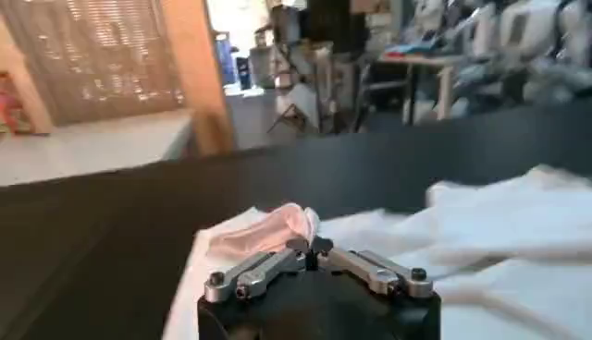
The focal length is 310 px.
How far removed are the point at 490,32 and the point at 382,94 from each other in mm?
2402

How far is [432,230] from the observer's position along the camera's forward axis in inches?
12.41

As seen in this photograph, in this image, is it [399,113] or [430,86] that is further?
[399,113]

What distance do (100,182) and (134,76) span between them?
32.18 inches

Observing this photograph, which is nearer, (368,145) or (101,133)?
(368,145)

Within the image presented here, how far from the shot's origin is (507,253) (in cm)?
27.8

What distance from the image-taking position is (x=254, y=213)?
0.41 meters

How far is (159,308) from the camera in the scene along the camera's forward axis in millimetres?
284

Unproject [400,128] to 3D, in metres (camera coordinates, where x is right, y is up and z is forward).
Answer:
(0.227, 0.088, 0.645)

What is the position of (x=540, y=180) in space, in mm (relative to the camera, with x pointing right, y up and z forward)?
(309, -13, 378)

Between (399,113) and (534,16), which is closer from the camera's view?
(534,16)

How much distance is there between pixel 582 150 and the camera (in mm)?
463

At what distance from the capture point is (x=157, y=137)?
0.83 metres

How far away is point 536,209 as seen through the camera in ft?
1.09

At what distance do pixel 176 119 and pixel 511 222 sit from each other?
3.110 ft

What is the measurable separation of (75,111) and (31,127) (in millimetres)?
190

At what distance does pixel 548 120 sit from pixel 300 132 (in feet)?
9.50

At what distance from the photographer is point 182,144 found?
0.86m

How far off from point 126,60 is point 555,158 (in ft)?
4.47

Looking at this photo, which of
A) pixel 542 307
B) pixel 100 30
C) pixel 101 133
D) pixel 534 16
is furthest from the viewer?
pixel 534 16

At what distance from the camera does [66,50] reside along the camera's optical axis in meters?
1.18

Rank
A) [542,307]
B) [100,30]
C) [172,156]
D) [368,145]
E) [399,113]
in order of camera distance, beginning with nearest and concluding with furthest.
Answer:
[542,307] < [368,145] < [172,156] < [100,30] < [399,113]

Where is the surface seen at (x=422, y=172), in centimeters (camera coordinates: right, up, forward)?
(19.6, -0.3, 46.5)
